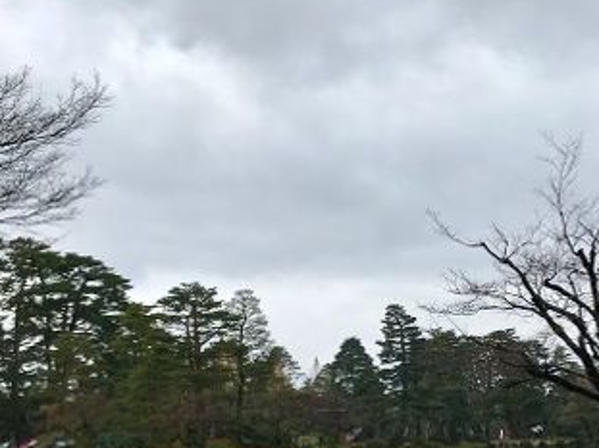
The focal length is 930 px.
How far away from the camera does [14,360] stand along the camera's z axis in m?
52.6

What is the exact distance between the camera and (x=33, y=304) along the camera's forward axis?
5401 centimetres

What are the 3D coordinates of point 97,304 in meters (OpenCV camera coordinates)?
(-12.17, 4.94, 56.46)

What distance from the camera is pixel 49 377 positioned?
51.4 meters

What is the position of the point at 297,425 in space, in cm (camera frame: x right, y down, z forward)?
(-11, 1062, 4803)

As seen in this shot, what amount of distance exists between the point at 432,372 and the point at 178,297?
20.1m

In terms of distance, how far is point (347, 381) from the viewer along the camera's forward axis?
6670 centimetres

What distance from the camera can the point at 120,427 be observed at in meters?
45.8

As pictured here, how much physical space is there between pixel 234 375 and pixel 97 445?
7.60 metres

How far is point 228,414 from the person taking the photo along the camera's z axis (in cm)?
4597

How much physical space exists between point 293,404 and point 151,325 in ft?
27.5

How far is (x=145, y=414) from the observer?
148ft

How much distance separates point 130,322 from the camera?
48787 millimetres

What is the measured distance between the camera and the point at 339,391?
63944 millimetres

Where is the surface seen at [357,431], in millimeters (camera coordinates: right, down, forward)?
(3921, 14132, 61970)
